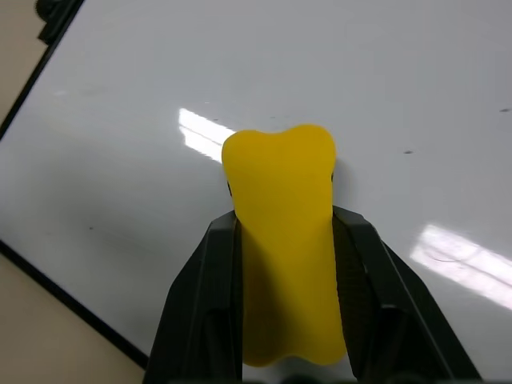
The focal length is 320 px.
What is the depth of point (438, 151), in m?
0.107
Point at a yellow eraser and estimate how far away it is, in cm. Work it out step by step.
Location: (278, 172)
Opposite edges: (277, 133), (289, 355)
Span in the image = √((289 - 277)² + (355 - 133)²) = 222 px
True span ≈ 6.3 cm
Distance = focal length × true span / span in the image = 320 × 6.3 / 222 = 9.1 cm
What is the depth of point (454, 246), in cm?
10.1
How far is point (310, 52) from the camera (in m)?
0.122
